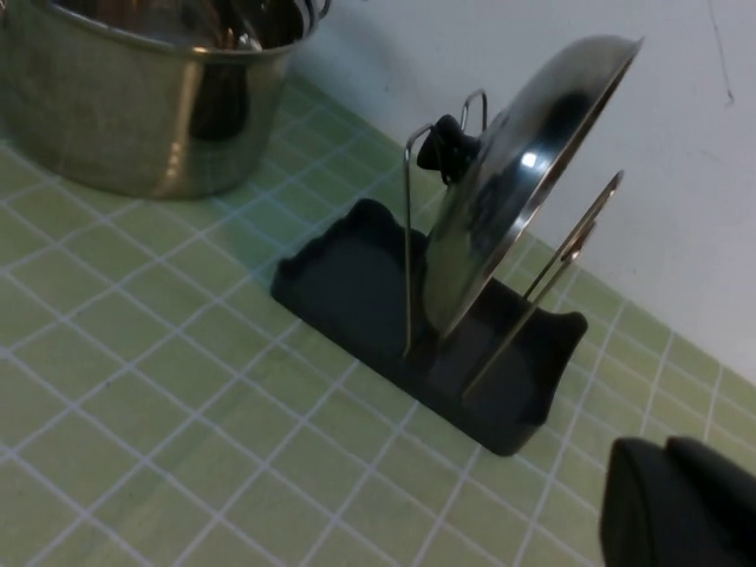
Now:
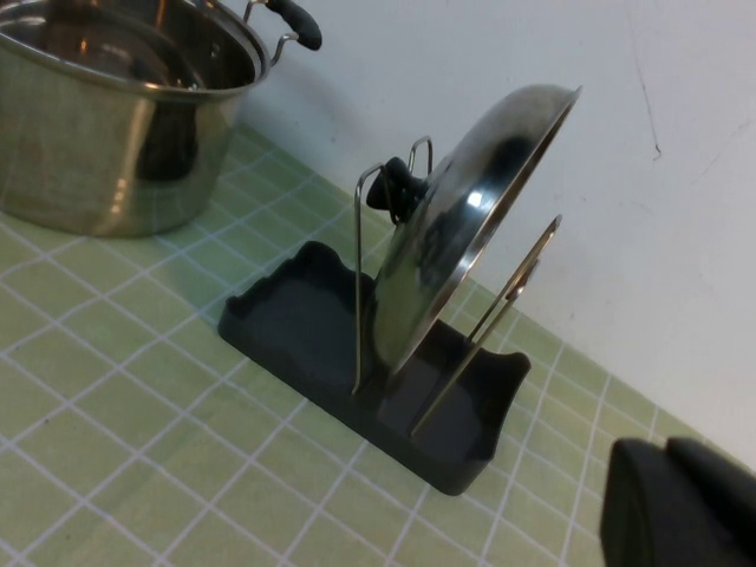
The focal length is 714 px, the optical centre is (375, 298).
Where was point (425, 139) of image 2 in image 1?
[479, 93]
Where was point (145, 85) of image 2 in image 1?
[193, 49]
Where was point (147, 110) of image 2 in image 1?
[196, 73]
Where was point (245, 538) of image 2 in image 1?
[298, 497]
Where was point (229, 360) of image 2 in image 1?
[282, 322]
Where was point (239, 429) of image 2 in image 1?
[292, 390]
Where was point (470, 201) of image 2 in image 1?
[524, 162]
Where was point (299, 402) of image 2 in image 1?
[351, 363]
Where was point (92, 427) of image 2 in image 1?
[152, 388]
